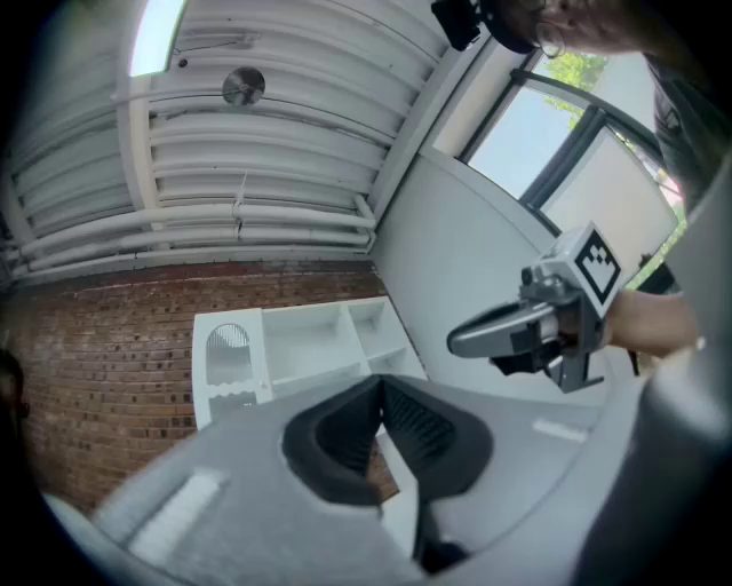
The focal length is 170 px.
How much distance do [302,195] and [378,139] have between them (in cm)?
80.6

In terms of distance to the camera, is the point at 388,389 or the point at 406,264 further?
the point at 406,264

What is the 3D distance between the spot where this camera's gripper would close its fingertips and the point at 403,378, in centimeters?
1.6

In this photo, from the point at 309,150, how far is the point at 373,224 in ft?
2.614

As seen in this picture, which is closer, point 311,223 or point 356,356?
point 356,356

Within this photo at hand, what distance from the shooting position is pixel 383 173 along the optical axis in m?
1.374

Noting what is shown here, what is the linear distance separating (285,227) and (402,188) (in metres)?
1.044

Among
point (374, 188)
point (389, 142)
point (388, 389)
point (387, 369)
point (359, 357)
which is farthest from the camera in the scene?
point (374, 188)

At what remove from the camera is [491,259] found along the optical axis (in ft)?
2.805

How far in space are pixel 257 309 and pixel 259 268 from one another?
2.247 feet

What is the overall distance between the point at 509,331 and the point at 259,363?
2.646 feet

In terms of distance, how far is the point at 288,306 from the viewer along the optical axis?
3.842ft

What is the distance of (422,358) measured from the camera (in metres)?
1.302

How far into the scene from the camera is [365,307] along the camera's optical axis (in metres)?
1.076

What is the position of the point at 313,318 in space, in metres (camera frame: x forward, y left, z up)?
(0.986, 0.345, -0.172)

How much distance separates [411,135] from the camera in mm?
1056

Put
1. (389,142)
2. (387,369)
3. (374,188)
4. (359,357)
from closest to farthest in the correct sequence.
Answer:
(359,357), (387,369), (389,142), (374,188)

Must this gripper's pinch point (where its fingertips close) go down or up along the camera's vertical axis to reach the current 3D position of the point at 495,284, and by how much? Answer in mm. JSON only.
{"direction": "up", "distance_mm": 83}

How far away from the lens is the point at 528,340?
0.107 m

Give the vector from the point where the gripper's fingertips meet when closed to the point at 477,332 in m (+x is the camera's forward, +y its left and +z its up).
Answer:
(0.027, -0.086, 0.015)

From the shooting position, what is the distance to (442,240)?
44.17 inches

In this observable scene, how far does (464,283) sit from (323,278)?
3.596 ft

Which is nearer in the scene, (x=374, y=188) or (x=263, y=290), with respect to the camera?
(x=263, y=290)

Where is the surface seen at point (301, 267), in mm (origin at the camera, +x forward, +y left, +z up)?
(1428, 615, 196)

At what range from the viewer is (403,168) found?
1273mm

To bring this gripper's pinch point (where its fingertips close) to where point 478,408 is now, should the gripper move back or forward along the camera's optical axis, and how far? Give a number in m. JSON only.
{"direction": "back", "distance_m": 0.056}

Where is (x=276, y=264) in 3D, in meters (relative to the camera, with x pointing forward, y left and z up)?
(1.332, 0.806, 0.209)
